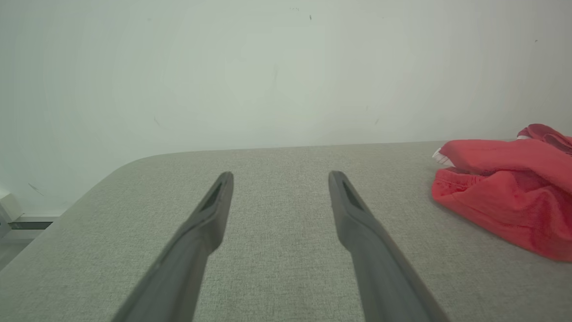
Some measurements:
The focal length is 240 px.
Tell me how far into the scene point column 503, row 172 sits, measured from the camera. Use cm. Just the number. 23.6
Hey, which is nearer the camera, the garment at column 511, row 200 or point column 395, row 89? garment at column 511, row 200
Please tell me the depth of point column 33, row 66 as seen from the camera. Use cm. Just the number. 53.5
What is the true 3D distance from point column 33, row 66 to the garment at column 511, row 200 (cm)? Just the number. 93.2
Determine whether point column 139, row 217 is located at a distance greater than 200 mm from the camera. yes
